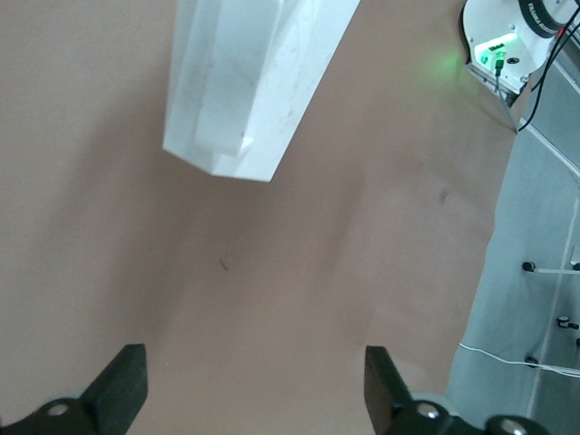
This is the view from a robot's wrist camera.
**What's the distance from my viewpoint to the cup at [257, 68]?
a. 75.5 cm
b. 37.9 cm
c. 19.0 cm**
c. 19.0 cm

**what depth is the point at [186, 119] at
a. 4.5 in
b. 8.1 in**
b. 8.1 in

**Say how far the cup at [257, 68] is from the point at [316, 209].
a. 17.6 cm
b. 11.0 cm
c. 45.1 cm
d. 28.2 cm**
c. 45.1 cm

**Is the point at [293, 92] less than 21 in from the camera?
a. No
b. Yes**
b. Yes

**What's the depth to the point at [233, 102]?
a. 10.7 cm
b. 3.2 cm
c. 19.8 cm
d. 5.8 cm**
c. 19.8 cm

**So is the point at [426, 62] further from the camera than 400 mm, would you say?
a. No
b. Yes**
b. Yes

